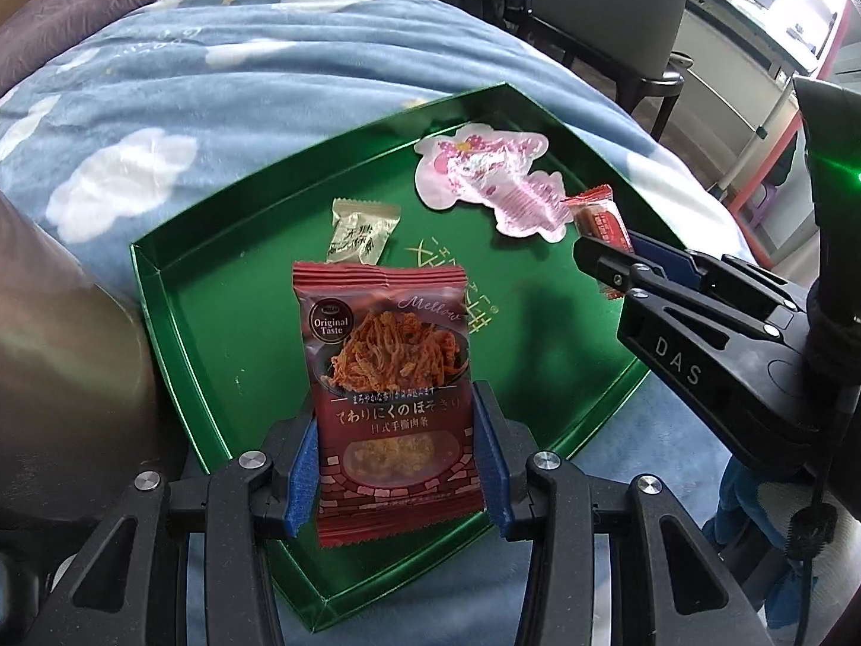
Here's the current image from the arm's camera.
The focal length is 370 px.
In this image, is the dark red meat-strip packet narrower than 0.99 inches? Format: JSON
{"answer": false}

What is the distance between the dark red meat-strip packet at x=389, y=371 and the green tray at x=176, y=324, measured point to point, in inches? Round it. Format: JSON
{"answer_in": 6}

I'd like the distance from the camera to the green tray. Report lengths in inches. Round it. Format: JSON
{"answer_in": 7}

